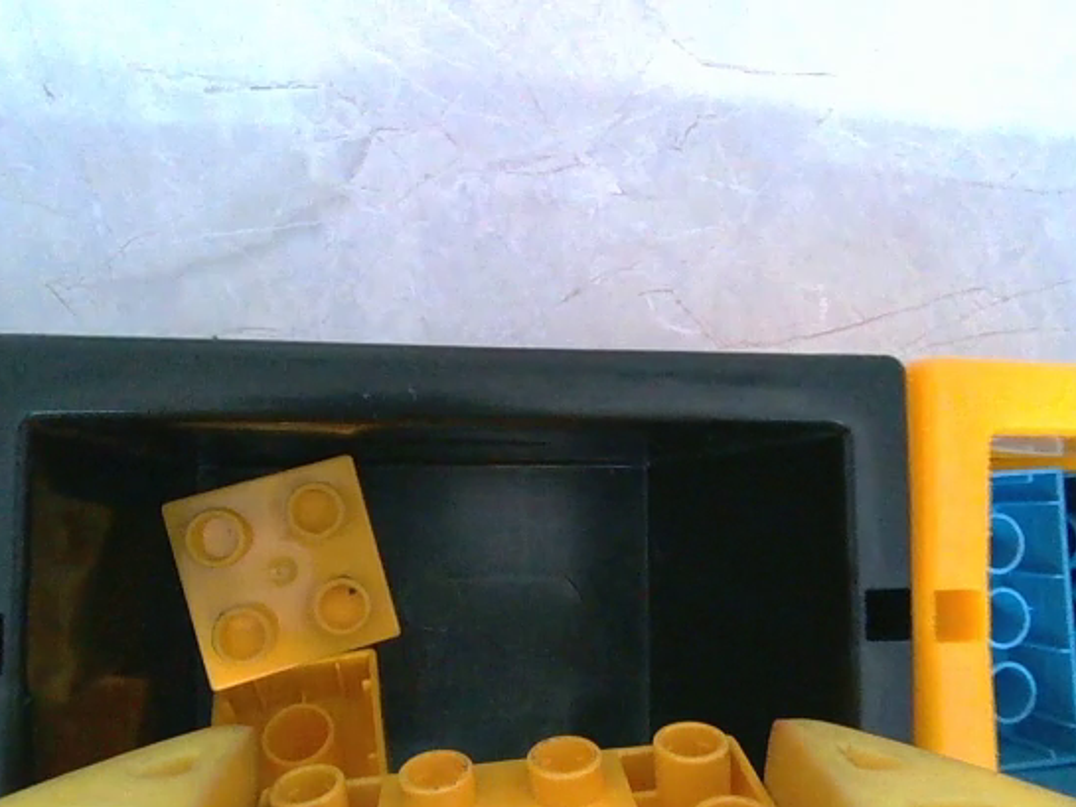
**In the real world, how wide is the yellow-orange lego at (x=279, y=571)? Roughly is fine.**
3 cm.

